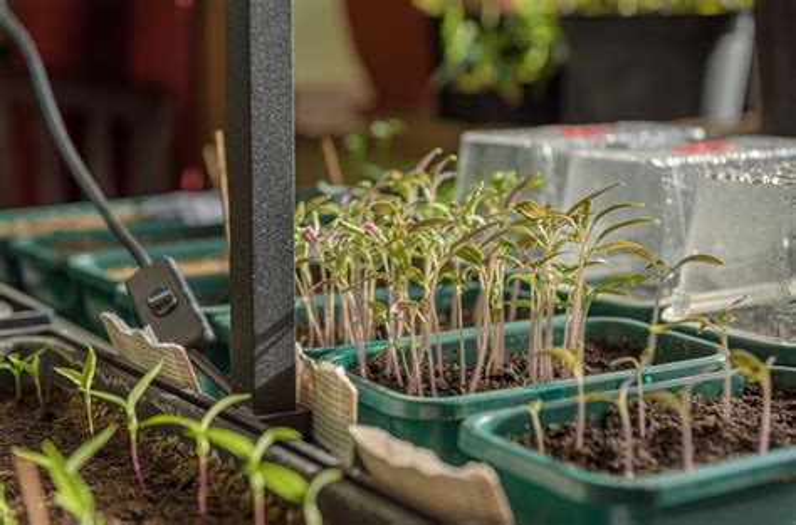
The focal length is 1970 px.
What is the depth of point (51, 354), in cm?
96.4
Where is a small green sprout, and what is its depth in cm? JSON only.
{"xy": [133, 415], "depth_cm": 78.5}
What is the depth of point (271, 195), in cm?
80.1
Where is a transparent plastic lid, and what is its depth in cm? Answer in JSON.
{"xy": [555, 150], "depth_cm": 118.2}
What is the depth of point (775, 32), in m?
1.21
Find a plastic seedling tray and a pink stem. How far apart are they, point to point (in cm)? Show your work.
Plastic seedling tray: pixel (459, 408), depth ≈ 81.3 cm
Pink stem: pixel (202, 490), depth ≈ 76.9 cm
Difference in the image plane ≈ 10.5 cm
Depth difference = 81.3 − 76.9 = 4.4 cm
Straight-line distance = √(difference in the image plane² + depth difference²) = √(10.5² + 4.4²) = 11.4 cm
